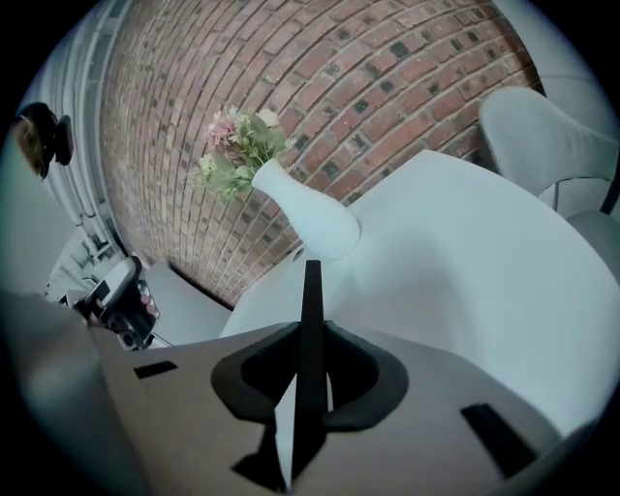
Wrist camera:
Is the spot at pixel column 428, row 281 in front of the spot at pixel column 215, row 154, as seen from the camera? Yes or no?
=> Yes
Distance from camera: which is greater, the spot at pixel column 360, row 161 or the spot at pixel column 354, row 260?
=> spot at pixel column 360, row 161
the spot at pixel column 431, row 202 or the spot at pixel column 201, row 299 nearer to camera
=> spot at pixel column 431, row 202
Say the depth of the spot at pixel column 289, row 209. Measure in m.
=> 0.244
Please compute the straight-line distance between the spot at pixel column 360, row 161 and the spot at pixel column 431, row 202. Measure in m.
=> 0.249
